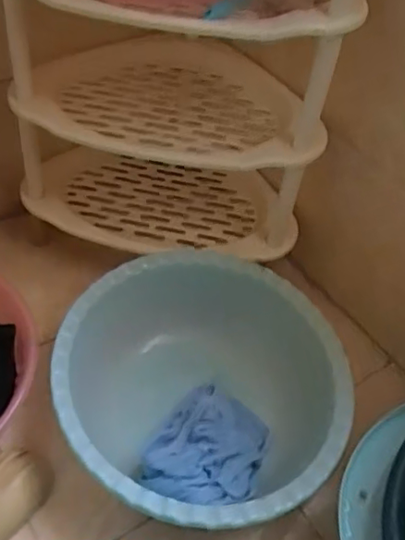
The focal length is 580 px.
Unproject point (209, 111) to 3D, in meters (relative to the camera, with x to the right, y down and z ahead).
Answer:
(0.011, -0.246, 0.884)

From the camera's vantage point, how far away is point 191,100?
90.4 cm

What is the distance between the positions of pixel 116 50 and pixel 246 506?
0.697 metres

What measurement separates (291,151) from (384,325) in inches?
12.99

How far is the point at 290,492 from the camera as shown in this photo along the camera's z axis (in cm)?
68.7

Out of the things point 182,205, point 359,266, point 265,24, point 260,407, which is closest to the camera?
point 265,24

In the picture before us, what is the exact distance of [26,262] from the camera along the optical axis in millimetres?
1006

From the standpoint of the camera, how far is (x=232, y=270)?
35.15 inches

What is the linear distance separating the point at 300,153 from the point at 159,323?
1.056ft

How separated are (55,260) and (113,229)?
12.7 centimetres

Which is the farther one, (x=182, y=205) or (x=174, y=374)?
(x=182, y=205)

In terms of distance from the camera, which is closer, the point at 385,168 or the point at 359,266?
the point at 385,168

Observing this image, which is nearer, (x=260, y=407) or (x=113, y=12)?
(x=113, y=12)

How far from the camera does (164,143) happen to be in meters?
0.839

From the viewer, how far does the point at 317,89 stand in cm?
75.4

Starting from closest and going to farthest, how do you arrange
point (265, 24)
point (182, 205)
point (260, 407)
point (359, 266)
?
point (265, 24)
point (260, 407)
point (359, 266)
point (182, 205)

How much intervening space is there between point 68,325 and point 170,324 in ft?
0.544

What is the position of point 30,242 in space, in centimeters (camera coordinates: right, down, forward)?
(-30.7, -4.9, 102.6)

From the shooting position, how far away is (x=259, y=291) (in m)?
0.883

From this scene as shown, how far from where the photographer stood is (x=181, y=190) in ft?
3.534

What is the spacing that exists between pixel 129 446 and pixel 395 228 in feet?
1.619

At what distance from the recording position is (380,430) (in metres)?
0.694

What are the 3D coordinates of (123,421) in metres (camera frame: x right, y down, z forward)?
(-0.110, 0.205, 0.830)
